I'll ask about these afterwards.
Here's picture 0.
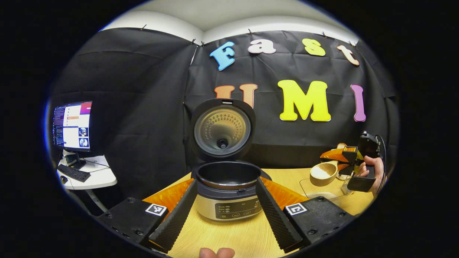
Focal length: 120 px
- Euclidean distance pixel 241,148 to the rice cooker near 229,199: 236 mm
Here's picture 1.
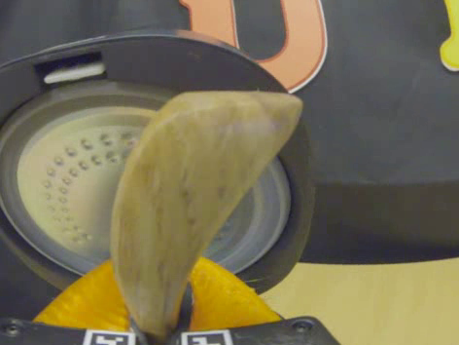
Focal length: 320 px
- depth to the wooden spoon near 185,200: 73 mm
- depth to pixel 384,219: 473 mm
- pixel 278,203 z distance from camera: 153 mm
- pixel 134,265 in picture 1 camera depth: 80 mm
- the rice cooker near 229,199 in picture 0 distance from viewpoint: 192 mm
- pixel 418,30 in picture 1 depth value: 366 mm
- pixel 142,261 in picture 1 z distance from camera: 79 mm
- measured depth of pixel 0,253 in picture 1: 578 mm
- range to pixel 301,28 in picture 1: 450 mm
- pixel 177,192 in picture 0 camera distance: 99 mm
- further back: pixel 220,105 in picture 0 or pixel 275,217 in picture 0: pixel 220,105 in picture 0
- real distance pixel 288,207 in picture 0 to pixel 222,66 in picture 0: 1024 mm
